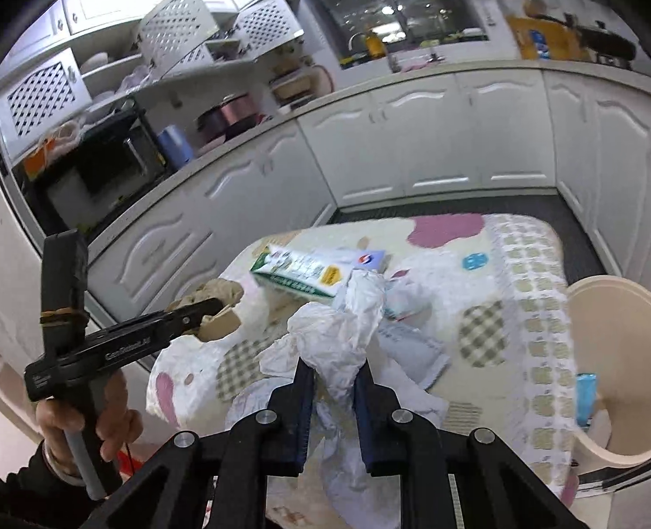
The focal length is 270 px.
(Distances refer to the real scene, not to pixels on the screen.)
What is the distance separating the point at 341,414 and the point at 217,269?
0.925m

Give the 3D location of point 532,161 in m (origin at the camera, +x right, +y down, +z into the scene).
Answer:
(1.071, -0.581, 1.026)

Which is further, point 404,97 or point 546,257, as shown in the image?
point 404,97

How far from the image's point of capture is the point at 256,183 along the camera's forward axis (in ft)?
3.756

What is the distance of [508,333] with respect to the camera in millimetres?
195

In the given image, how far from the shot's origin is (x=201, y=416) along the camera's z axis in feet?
0.851

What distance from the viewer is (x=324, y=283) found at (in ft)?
0.972

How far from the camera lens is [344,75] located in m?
1.595

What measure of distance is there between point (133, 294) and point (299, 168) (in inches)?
42.14

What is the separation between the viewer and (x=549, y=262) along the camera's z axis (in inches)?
8.81

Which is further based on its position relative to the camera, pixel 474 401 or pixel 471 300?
pixel 471 300

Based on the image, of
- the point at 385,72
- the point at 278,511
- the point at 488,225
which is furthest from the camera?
the point at 385,72

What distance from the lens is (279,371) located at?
12.0cm

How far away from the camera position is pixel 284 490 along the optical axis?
0.541 feet

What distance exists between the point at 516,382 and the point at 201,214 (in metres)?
0.984

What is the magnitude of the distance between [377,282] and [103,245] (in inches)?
31.13

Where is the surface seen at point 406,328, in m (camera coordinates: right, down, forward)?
(0.078, 0.060, 0.244)

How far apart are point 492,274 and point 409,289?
97 mm

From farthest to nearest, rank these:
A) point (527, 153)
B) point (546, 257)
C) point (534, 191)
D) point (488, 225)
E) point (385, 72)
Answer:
point (385, 72)
point (534, 191)
point (527, 153)
point (488, 225)
point (546, 257)

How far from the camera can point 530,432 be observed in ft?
0.398

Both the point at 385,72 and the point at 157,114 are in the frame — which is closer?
the point at 157,114

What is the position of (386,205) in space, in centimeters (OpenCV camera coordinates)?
(37.1, -36.8, 160.5)

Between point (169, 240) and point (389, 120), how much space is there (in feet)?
3.852
